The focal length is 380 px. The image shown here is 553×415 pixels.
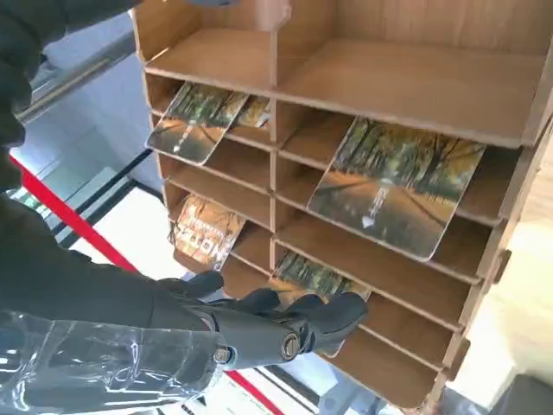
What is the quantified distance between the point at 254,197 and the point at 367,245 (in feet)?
0.184

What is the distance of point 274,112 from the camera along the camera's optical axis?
5.13 inches

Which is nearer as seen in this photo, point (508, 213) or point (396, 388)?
point (508, 213)

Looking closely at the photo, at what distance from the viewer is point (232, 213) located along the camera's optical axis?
0.183 meters

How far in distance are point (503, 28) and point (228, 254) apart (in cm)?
13.6

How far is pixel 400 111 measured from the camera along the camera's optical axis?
103mm

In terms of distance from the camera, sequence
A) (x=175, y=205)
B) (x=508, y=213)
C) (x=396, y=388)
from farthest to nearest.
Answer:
(x=175, y=205)
(x=396, y=388)
(x=508, y=213)

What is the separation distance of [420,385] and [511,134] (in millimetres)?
103

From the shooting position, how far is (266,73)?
13.6 centimetres

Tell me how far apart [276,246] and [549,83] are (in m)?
0.108

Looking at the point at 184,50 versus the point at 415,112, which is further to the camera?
the point at 184,50

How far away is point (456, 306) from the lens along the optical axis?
0.402 feet

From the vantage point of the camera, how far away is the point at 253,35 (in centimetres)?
16.5

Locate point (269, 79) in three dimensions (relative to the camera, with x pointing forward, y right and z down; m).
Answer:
(0.133, -0.003, -0.045)

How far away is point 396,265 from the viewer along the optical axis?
0.448 ft

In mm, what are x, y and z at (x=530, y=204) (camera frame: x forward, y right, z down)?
(169, 115, -1)

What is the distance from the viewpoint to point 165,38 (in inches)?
6.72

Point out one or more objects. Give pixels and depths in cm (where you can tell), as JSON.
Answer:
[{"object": "card", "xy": [309, 275], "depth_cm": 15.7}, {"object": "rack", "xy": [423, 87]}]
